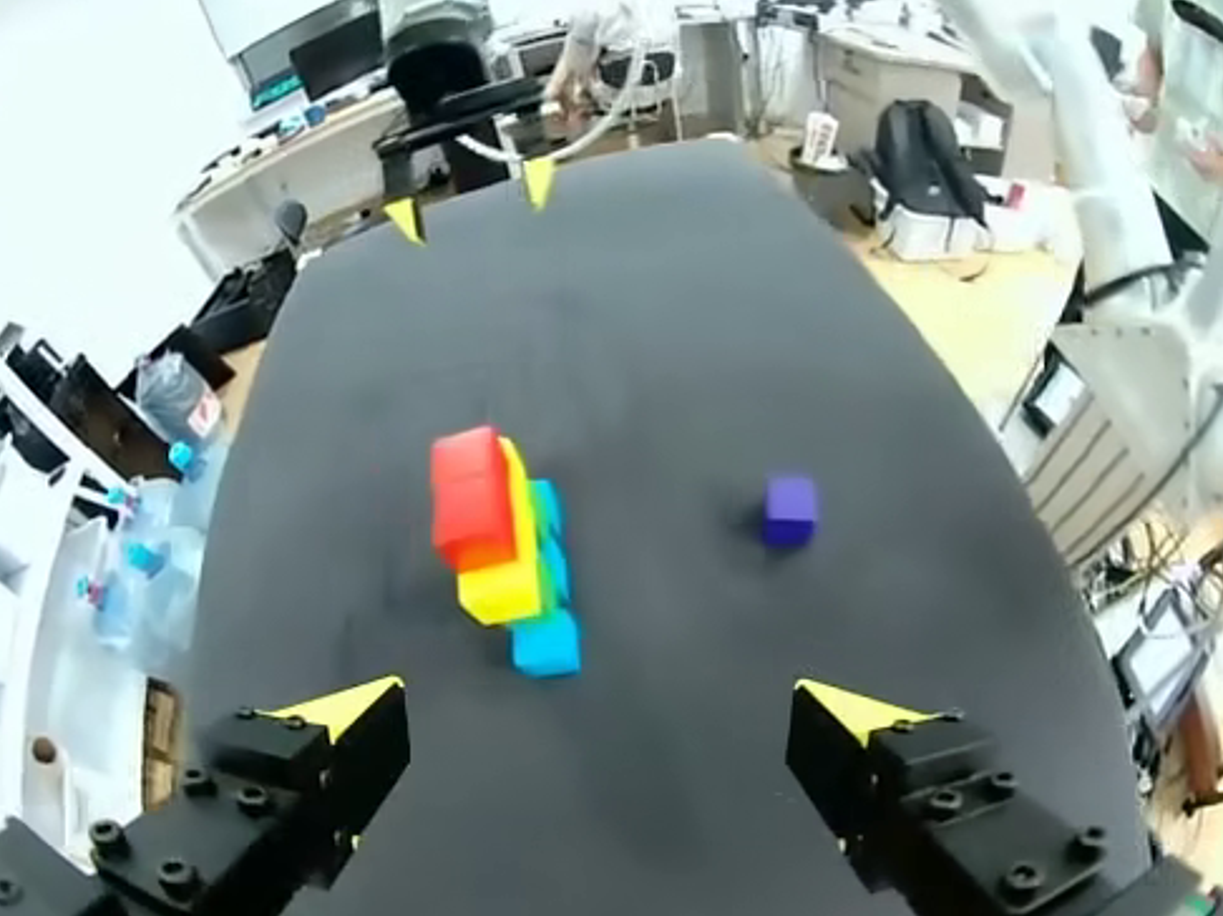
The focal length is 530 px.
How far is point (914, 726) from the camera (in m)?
0.07
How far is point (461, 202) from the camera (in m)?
0.67
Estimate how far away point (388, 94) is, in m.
1.73
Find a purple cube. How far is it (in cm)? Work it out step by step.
Pixel: (791, 494)
Opposite edges: (790, 476), (790, 547)
Apparent span = 547 - 476 = 71 px
Physical span: about 4.3 cm
Depth = focal length * physical span / apparent span = 530 * 4.3 / 71 = 32.1 cm
